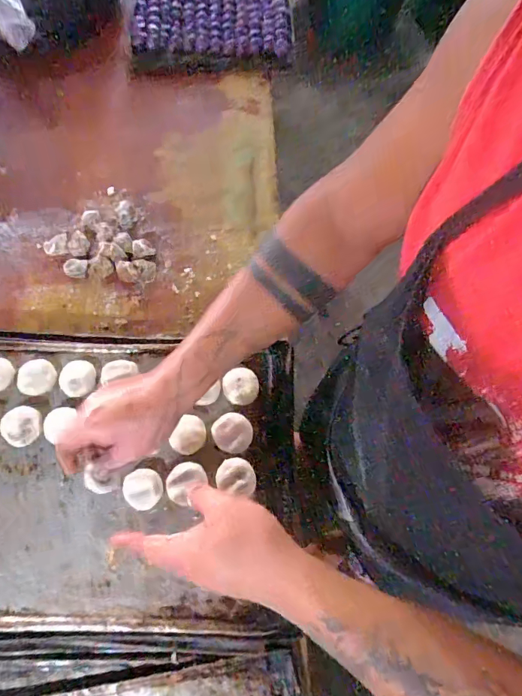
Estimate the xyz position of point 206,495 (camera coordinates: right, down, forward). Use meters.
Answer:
(-0.051, 0.133, 0.378)

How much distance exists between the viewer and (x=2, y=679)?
457mm

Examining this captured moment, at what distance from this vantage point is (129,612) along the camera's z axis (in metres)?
0.44

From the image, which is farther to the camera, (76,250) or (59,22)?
(59,22)

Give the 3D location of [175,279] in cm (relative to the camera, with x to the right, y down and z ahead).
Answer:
(-13.4, -10.4, 63.6)

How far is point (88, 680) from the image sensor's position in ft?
1.53

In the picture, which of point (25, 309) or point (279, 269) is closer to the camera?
point (279, 269)

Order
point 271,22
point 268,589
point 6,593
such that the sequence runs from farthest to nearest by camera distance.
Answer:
1. point 271,22
2. point 6,593
3. point 268,589

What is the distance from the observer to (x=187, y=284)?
25.00 inches

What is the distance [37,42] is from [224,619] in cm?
96.7

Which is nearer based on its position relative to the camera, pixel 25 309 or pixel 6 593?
pixel 6 593

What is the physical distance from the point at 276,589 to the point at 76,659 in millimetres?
312

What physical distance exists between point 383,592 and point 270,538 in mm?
92

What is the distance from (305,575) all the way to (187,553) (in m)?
0.10

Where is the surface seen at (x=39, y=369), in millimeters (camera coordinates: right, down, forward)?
(-291, 28, 530)

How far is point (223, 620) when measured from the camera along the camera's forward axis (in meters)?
0.43

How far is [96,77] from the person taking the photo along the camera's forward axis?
84.2cm

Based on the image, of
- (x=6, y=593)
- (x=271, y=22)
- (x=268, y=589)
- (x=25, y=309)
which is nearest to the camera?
(x=268, y=589)

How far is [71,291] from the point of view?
0.63 meters

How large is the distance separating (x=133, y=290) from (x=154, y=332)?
2.95 inches

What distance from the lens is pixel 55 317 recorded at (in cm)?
61.5

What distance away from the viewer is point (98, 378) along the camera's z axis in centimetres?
52.8

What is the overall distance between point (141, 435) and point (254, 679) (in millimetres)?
305
